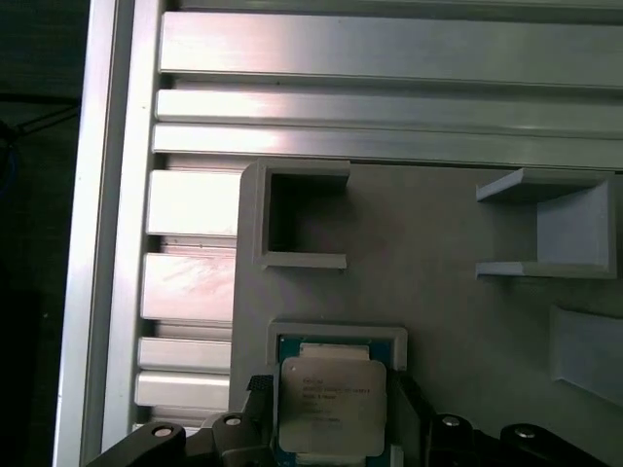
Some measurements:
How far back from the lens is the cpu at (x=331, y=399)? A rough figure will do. 15 centimeters
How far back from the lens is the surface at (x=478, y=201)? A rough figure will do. 17 centimeters
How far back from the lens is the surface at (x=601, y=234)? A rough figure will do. 13 centimeters
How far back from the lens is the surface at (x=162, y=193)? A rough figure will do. 18 centimeters
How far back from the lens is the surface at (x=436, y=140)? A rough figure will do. 18 centimeters
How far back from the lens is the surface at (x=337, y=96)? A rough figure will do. 19 centimeters
